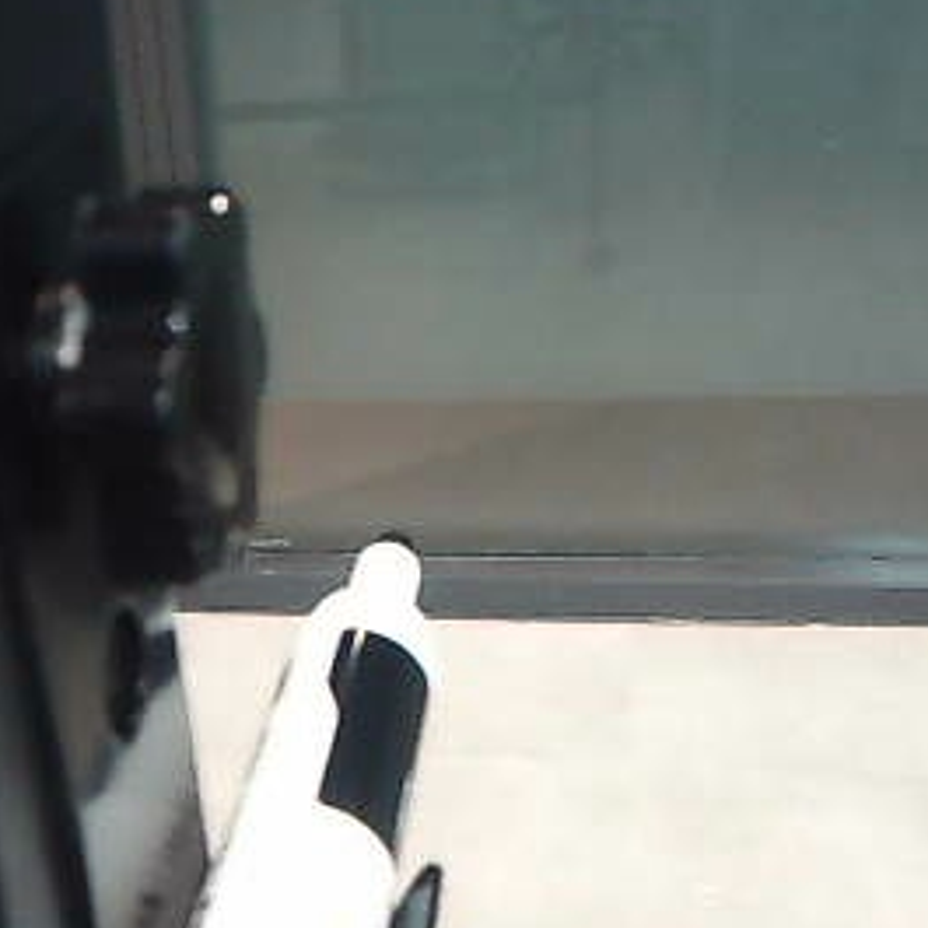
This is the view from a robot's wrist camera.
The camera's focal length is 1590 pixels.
the black knob at x=152, y=337 longest visible dimension = 23 millimetres
the black knob at x=152, y=337 distance to camera = 85 millimetres
